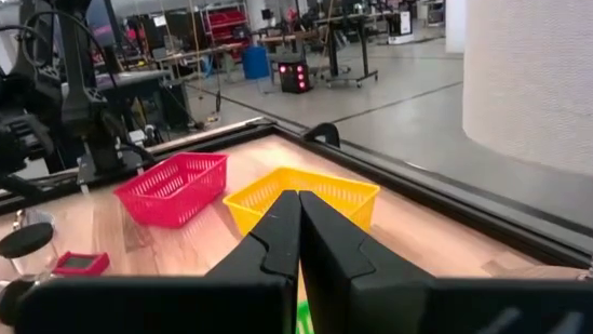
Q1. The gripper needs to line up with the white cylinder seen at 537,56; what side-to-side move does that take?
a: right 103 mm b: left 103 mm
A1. a

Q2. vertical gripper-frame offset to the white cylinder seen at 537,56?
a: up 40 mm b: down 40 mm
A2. a

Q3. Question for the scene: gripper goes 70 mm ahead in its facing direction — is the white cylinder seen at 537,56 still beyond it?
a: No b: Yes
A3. a

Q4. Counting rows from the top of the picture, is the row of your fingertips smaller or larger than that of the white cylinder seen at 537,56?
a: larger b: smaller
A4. a

